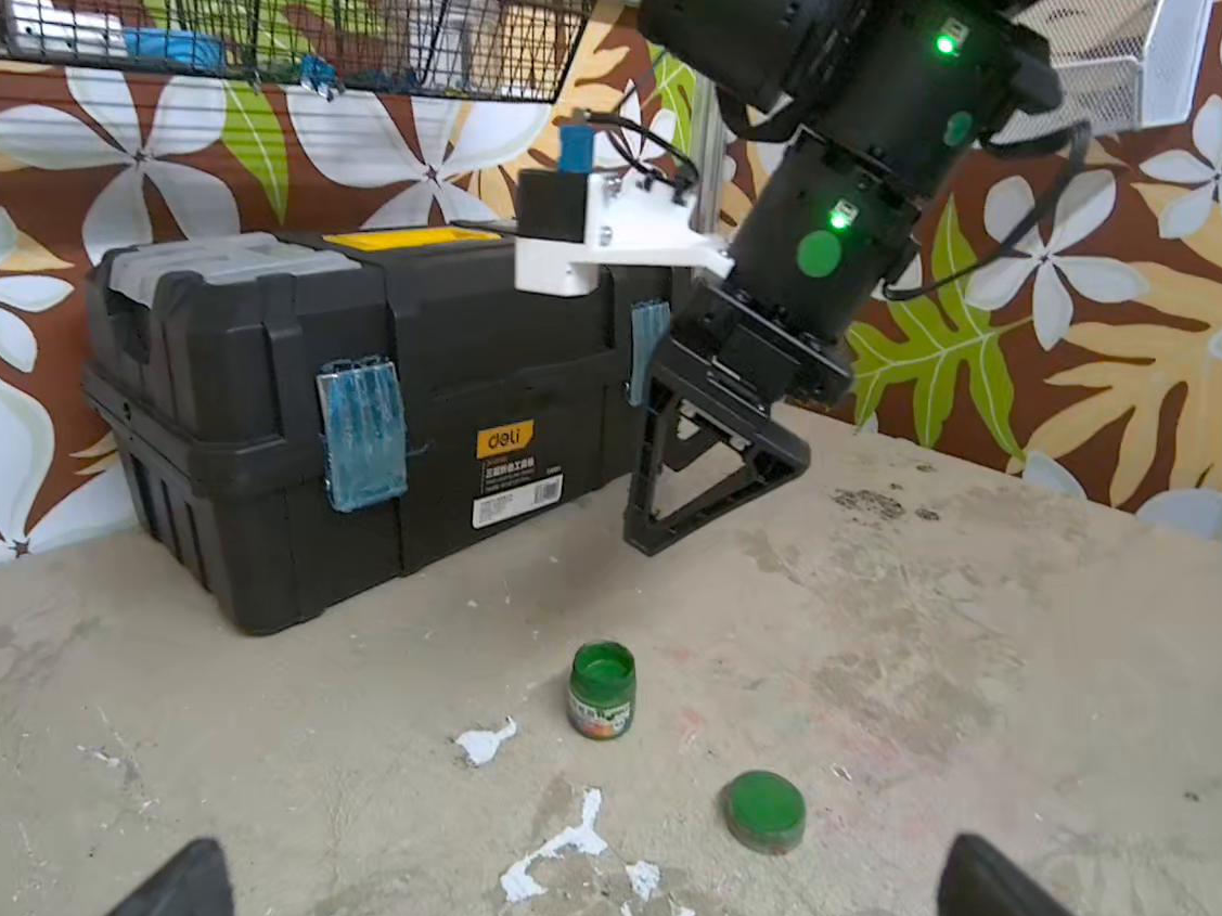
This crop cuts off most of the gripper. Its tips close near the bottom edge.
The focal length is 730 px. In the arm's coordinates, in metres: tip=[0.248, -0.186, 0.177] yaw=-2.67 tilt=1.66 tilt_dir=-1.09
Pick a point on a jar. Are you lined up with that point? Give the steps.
Jar: pixel (604, 693)
Going straight down, the gripper lands: below the picture
Offset right in the picture ≈ 0.009 m
Offset up in the picture ≈ 0.215 m
Picture right, in the arm's axes = (cos(yaw), sin(yaw)) = (cos(-2.67), sin(-2.67)) = (-0.891, -0.454)
Picture up, in the arm's axes = (-sin(yaw), cos(yaw)) = (0.454, -0.891)
Move = offset right × picture right + offset up × picture up = 0.009 × (-0.891, -0.454) + 0.215 × (0.454, -0.891) = (0.090, -0.196) m
Target = tip + move = (0.248, -0.186) + (0.090, -0.196) = (0.338, -0.382) m
Distance to move = √(0.090² + (-0.196)²) = 0.216 m
Lined up (within 0.02 m)? 0.216 ≥ 0.02, so no
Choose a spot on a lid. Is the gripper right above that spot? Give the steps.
Lid: pixel (763, 811)
Going straight down, the gripper lands: below the picture
Offset right in the picture ≈ 0.077 m
Offset up in the picture ≈ 0.169 m
Picture right, in the arm's axes = (cos(yaw), sin(yaw)) = (cos(-2.67), sin(-2.67)) = (-0.891, -0.454)
Picture up, in the arm's axes = (-sin(yaw), cos(yaw)) = (0.454, -0.891)
Move = offset right × picture right + offset up × picture up = 0.077 × (-0.891, -0.454) + 0.169 × (0.454, -0.891) = (0.008, -0.186) m
Target = tip + move = (0.248, -0.186) + (0.008, -0.186) = (0.256, -0.372) m
Distance to move = √(0.008² + (-0.186)²) = 0.186 m
Lined up (within 0.02 m)? 0.186 ≥ 0.02, so no
